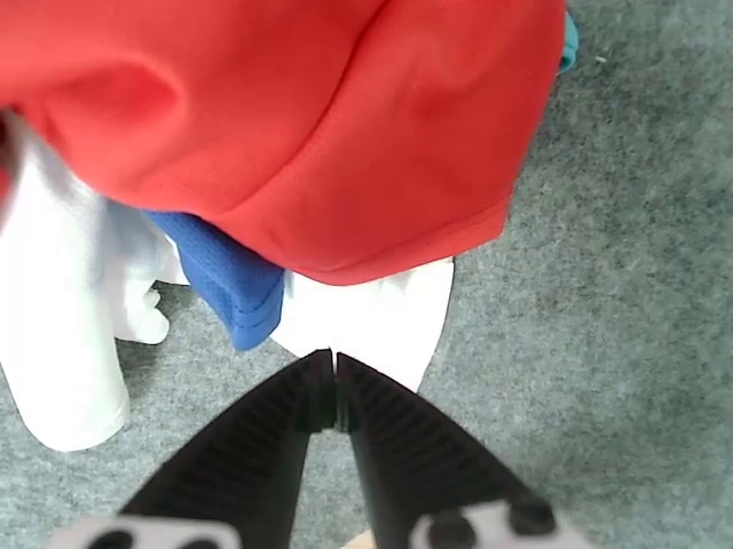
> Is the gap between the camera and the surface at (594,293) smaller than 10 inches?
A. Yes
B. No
A
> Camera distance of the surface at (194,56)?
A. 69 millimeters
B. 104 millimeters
A
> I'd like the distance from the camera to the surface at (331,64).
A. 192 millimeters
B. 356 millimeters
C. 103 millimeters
C
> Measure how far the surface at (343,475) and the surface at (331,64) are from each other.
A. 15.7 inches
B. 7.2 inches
B
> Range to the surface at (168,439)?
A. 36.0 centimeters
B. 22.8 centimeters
B
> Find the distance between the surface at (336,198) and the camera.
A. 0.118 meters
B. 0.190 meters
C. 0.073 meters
A
